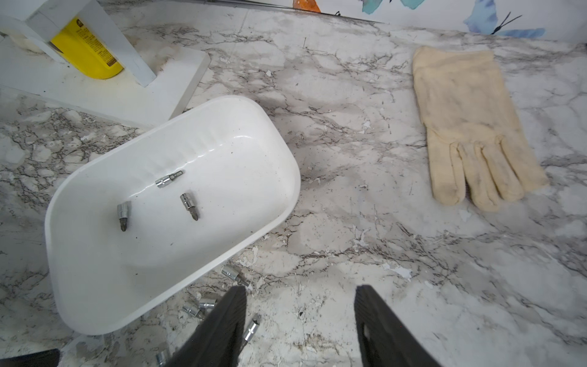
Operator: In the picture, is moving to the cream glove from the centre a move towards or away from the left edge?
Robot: away from
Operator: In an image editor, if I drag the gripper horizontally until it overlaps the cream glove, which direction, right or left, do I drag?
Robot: right
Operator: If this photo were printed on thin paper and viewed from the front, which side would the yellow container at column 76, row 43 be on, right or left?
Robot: left
